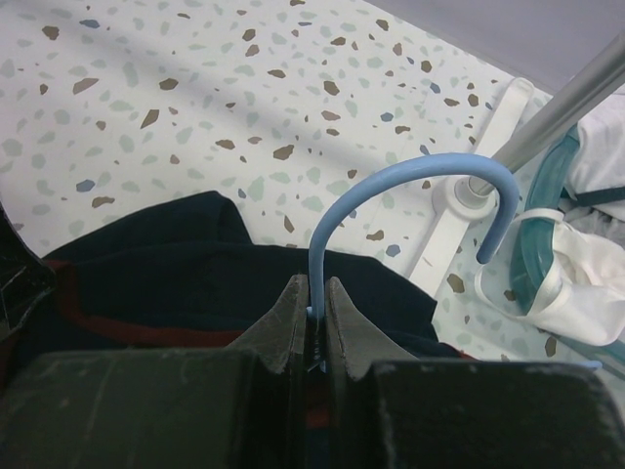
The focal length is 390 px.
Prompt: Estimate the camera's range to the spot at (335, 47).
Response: Estimated at 0.453 meters.

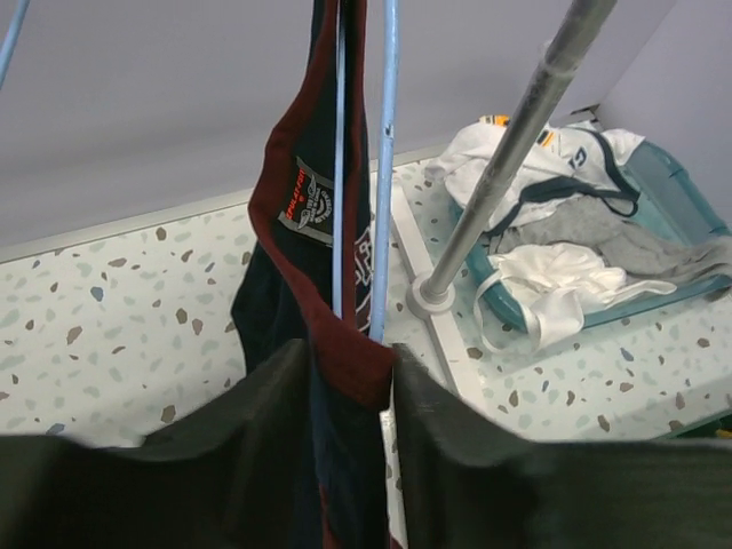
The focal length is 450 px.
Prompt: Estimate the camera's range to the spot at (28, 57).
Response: Estimated at 0.387 meters.

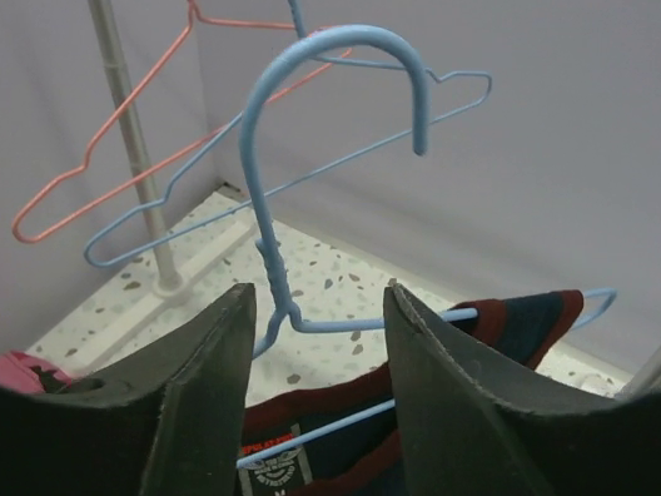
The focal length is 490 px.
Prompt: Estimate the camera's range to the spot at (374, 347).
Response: Estimated at 0.713 meters.

